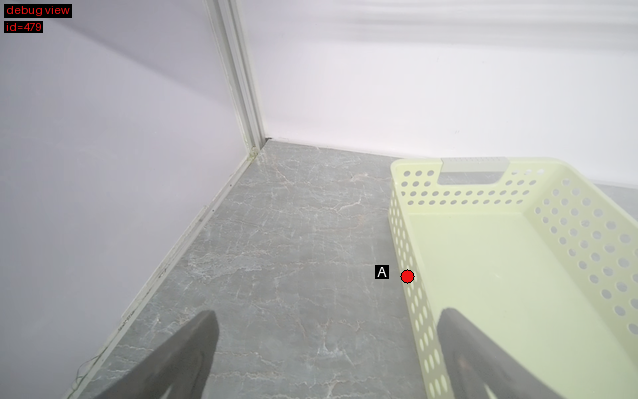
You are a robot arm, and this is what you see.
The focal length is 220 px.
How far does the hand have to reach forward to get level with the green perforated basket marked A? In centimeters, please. Around 11.1 cm.
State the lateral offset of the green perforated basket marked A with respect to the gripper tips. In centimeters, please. 9.0 cm right.
